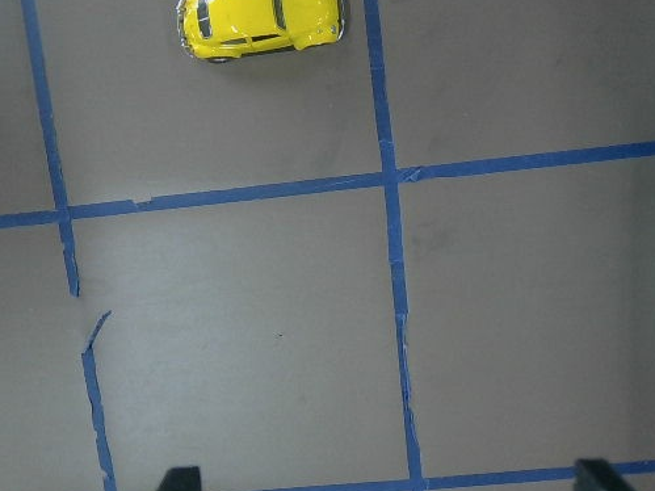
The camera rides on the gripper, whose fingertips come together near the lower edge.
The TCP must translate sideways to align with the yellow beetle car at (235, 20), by 7.9 centimeters to the left.
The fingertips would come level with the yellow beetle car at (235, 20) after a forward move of 25.7 centimeters.
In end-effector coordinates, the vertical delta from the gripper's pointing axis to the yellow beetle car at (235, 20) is 18.3 centimeters up.
